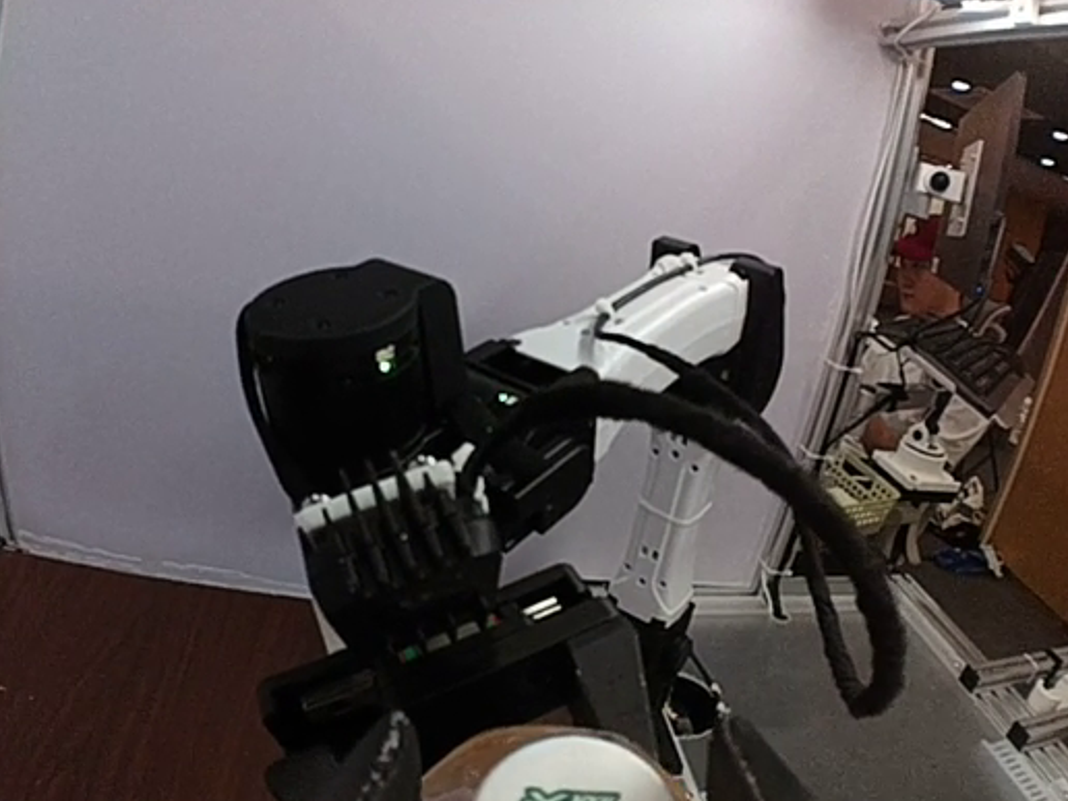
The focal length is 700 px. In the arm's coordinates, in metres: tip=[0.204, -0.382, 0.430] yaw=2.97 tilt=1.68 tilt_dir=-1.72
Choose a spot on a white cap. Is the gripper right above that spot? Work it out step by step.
White cap: at (576, 793)
Going straight down, the gripper lands at: (563, 750)
Offset right in the picture ≈ 0.001 m
Offset up in the picture ≈ -0.012 m
Picture right, in the arm's axes = (cos(yaw), sin(yaw)) = (cos(2.97), sin(2.97)) = (-0.985, 0.171)
Picture up, in the arm's axes = (-sin(yaw), cos(yaw)) = (-0.171, -0.985)
Move = offset right * picture right + offset up * picture up = 0.001 * (-0.985, 0.171) + (-0.012) * (-0.171, -0.985) = (0.001, 0.012) m
Target = tip + move = (0.204, -0.382) + (0.001, 0.012) = (0.205, -0.370) m
Length of the move = sqrt(0.001^2 + 0.012^2) = 0.012 m
Lined up (within 0.02 m)? 0.012 < 0.02, so yes
